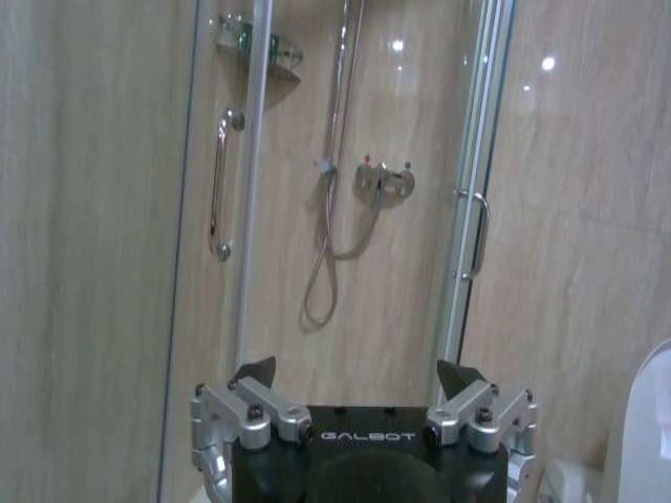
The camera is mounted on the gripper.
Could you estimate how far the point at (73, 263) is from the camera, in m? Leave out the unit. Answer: 0.683
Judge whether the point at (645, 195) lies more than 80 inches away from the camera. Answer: no
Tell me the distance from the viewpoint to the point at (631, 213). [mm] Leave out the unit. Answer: 1058
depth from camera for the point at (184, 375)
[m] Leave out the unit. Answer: 1.065
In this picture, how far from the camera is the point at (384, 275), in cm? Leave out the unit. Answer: 114.5
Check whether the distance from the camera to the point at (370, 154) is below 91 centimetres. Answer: no
